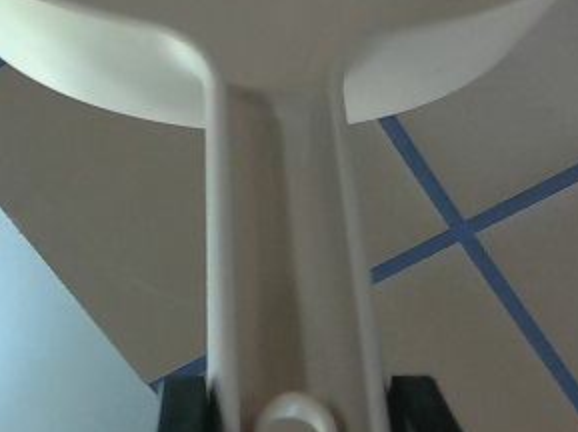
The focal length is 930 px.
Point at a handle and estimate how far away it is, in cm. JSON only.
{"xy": [291, 309], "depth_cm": 15.7}
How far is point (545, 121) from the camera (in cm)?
51.1
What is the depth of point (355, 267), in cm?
15.6
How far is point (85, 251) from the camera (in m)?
0.591
